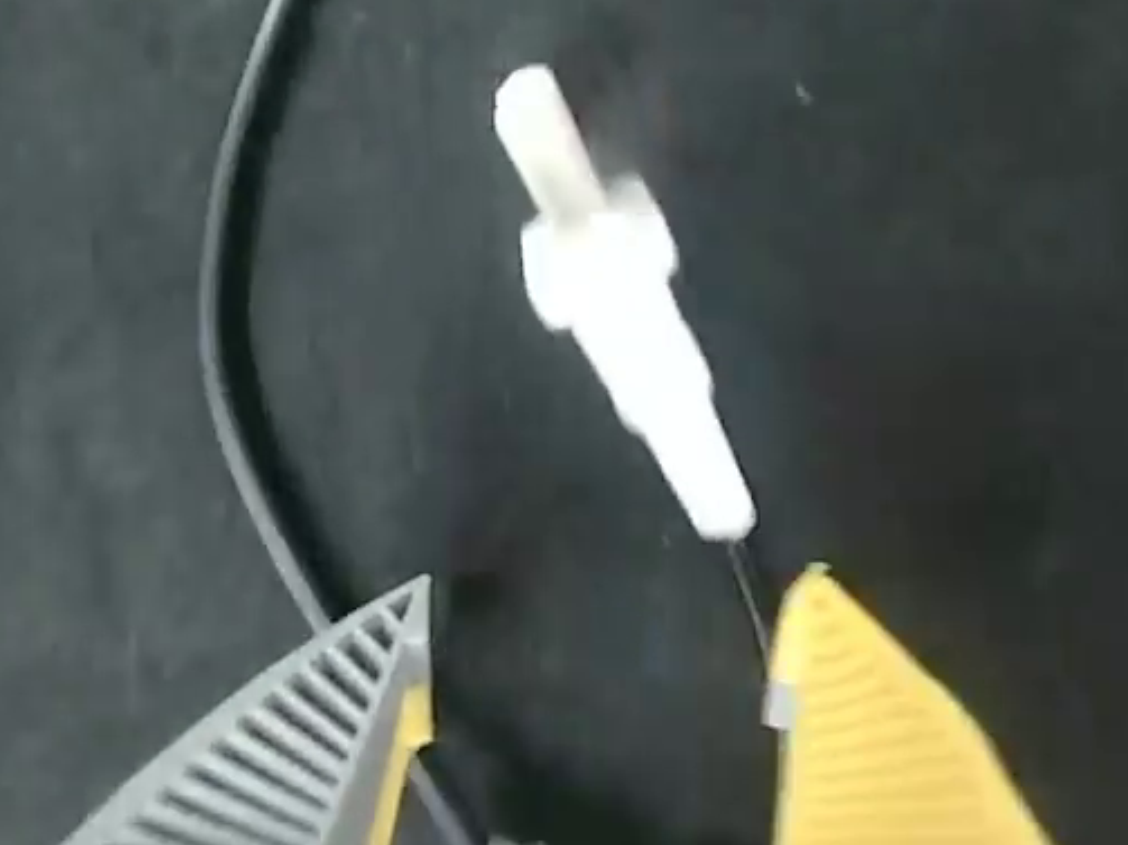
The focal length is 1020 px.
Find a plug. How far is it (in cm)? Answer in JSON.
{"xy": [620, 296], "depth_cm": 10.8}
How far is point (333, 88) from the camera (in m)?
0.104
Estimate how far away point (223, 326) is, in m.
0.111
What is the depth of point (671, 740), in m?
0.129
